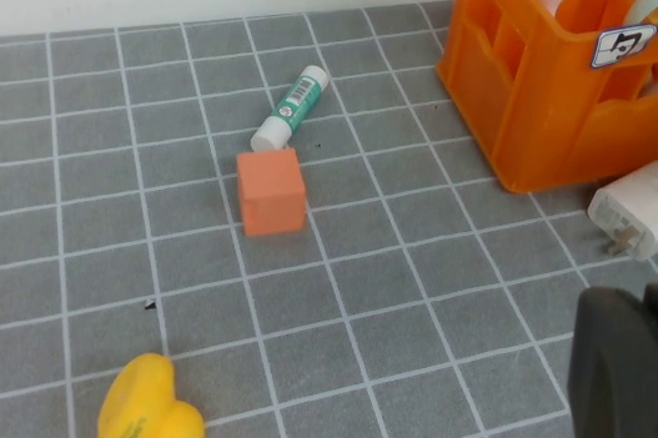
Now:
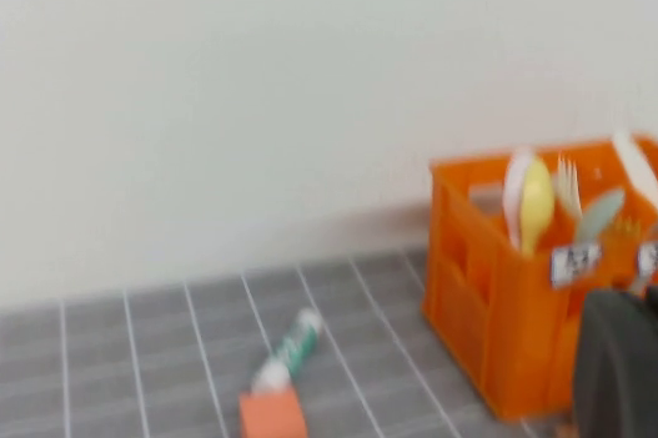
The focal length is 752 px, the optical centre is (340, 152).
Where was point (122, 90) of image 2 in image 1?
out of view
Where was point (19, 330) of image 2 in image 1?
[1, 59]
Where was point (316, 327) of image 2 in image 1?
[322, 82]
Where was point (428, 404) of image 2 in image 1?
[434, 174]
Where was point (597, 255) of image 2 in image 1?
[650, 37]
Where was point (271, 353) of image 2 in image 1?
[273, 108]
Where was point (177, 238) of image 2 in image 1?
out of view
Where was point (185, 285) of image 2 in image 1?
[182, 25]
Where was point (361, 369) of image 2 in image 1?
[367, 132]
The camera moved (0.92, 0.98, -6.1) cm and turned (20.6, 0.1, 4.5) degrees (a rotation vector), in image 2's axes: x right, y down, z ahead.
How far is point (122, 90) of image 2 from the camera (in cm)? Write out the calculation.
In image 1: out of view, so can't triangulate
Depth: about 58.8 cm
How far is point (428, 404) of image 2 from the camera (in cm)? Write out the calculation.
In image 1: (434, 174)
Lens distortion: small
Corrected for the turn = (434, 174) rotated by (-20.6, -0.1, -4.5) degrees = (453, 451)
Parallax in y = 451 - 404 = 47 px
Pixels from centre = 451 - 152 = 299 px
Depth = (focal length * move down - pixels from centre * move ahead) / parallax = (752 * 0.98 - 299 * (-6.1)) / 47 = (736.96 - (-1823.9)) / 47 = 2560.86 / 47 = 54.5 cm
